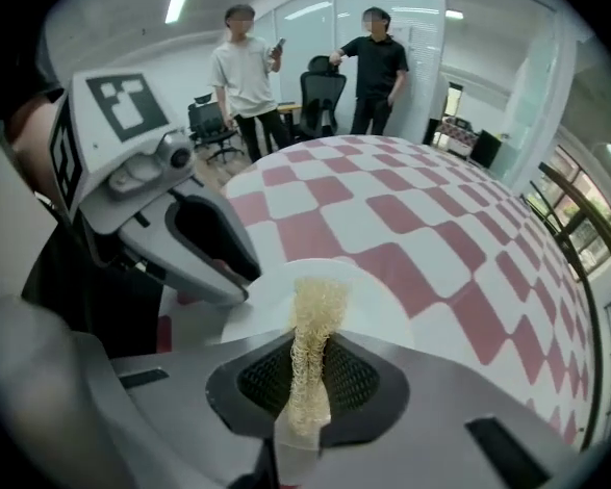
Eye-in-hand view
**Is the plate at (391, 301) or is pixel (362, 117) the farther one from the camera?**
Pixel (362, 117).

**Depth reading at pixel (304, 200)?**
Around 23.4 centimeters.

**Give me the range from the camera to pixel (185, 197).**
Around 10.8 centimeters.

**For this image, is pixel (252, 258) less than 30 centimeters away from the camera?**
Yes.

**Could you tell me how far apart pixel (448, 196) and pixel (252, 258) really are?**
Around 36.1 centimeters.

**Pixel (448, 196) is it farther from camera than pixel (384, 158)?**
No.

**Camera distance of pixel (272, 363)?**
Around 6.6 centimeters.

